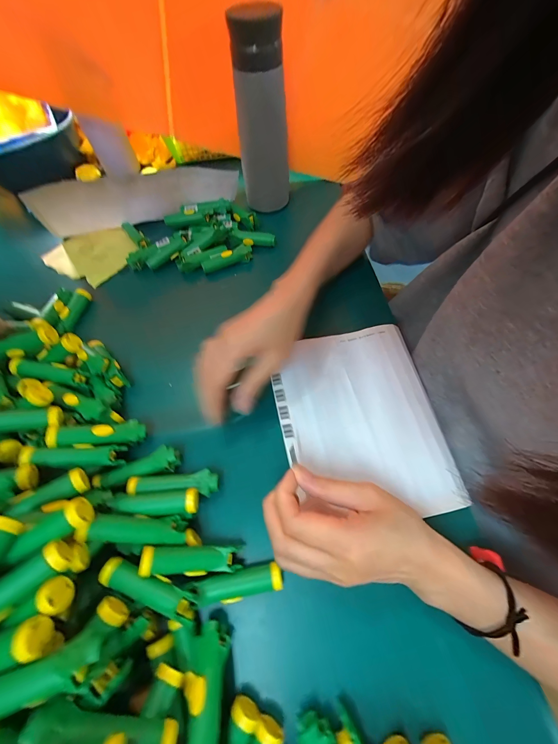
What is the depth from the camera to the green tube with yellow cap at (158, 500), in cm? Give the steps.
Edge pixels: (107, 504), (199, 501)
True size across the line of sight ≈ 8.2 cm
Apparent size = √((199 − 107)² + (504 − 501)²) = 92 px
Focal length ≈ 270 px
Distance from the camera = focal length × true size ÷ apparent size = 270 × 8.2 ÷ 92 = 24.1 cm
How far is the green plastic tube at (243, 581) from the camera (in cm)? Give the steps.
Edge pixels: (194, 595), (281, 573)
True size across the line of sight ≈ 7.6 cm
Apparent size = √((281 − 194)² + (595 − 573)²) = 90 px
Distance from the camera = focal length × true size ÷ apparent size = 270 × 7.6 ÷ 90 = 22.8 cm
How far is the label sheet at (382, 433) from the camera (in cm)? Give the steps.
Edge pixels: (348, 333), (426, 518)
True size across the line of sight ≈ 22.3 cm
Apparent size = √((426 − 348)² + (518 − 333)²) = 201 px
Distance from the camera = focal length × true size ÷ apparent size = 270 × 22.3 ÷ 201 = 30.0 cm
